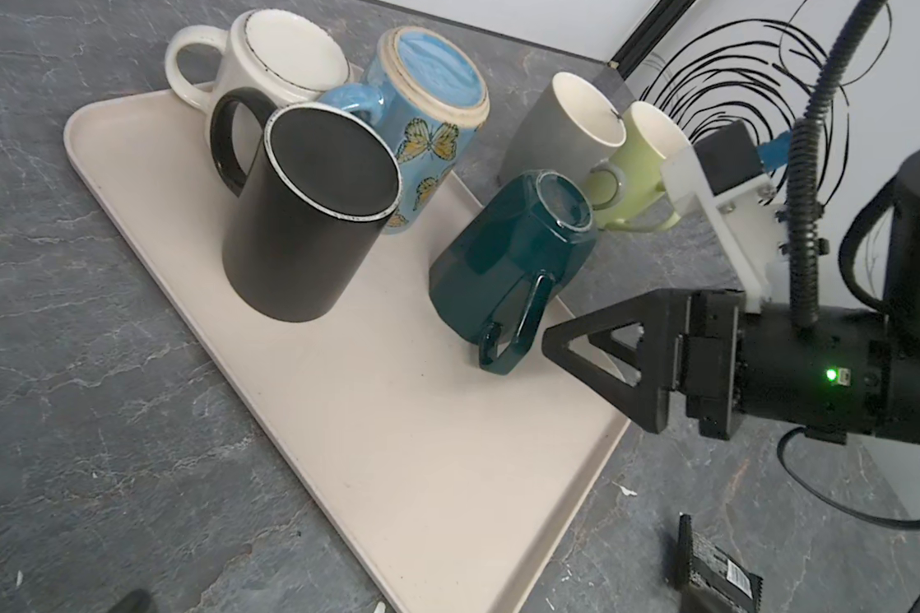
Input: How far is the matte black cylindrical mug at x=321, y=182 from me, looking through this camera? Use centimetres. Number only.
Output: 28
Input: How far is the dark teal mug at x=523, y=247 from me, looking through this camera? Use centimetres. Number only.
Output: 35
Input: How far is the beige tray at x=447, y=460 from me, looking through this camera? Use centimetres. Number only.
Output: 35
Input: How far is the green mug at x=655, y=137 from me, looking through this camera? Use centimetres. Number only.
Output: 54
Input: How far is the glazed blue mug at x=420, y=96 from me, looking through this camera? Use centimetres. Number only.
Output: 34
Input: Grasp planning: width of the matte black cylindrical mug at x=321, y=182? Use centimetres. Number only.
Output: 9
